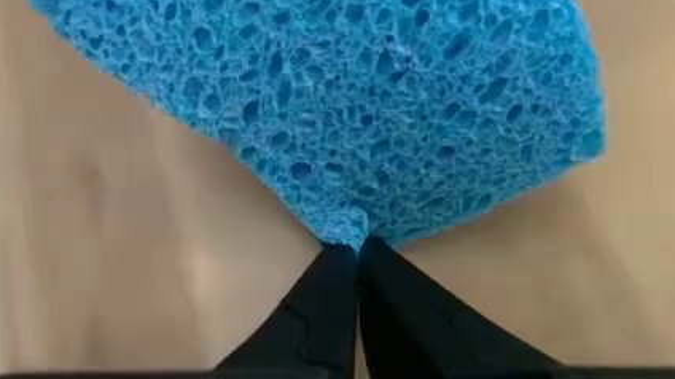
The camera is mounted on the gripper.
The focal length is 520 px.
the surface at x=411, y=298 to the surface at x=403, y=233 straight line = 1.3 inches.
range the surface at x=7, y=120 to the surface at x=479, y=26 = 4.5 inches.
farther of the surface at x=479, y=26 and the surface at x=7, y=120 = The surface at x=7, y=120.
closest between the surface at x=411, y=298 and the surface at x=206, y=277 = The surface at x=411, y=298.
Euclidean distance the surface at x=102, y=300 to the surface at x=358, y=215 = 2.3 inches.
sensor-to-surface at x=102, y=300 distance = 4.3 inches.
